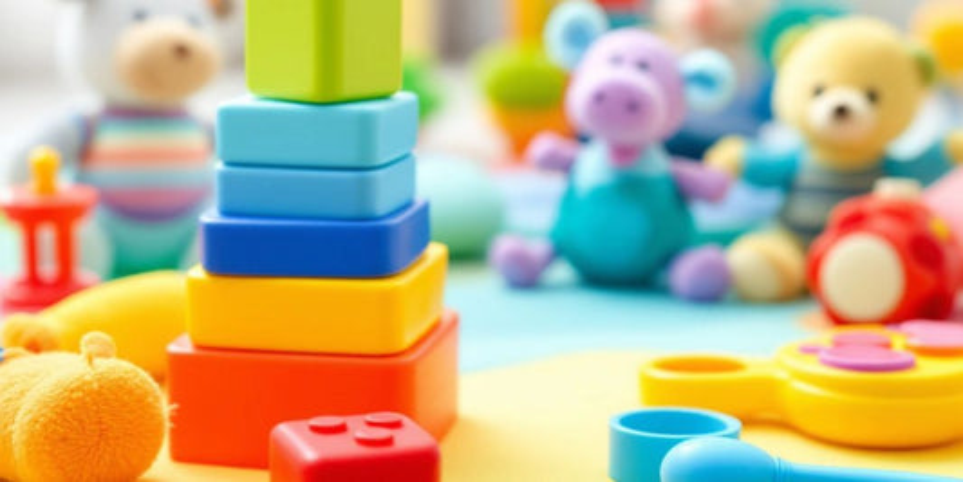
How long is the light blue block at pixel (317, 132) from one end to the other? 6.2 centimetres.
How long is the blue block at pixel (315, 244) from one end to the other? 7.2 centimetres.
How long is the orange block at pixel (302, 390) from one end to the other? 8.9 centimetres.
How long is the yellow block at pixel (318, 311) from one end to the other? 7.9 centimetres.
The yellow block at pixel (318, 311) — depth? 71.8 centimetres.
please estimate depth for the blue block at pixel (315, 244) 71.9 centimetres.
